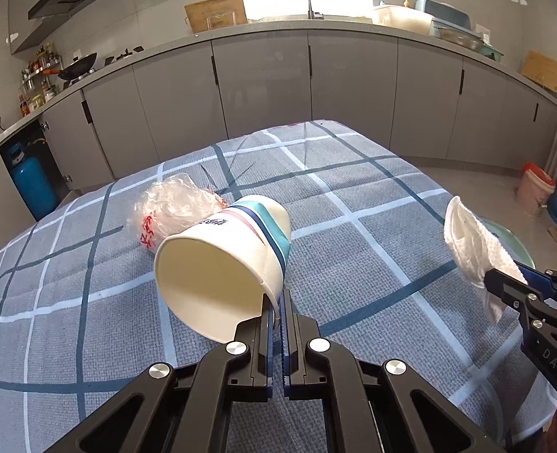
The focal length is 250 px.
- I need to know if the spot at <276, 98> is closer than 0.8 meters to the camera. Answer yes or no.
- no
- How far from the camera would you say the spot at <180, 110> is?
- It's 1.078 meters away.
- Give me the range from the camera to the spot at <112, 145>.
- Approximately 1.170 meters.
- what depth is the spot at <254, 92> at
- About 1.032 meters from the camera.
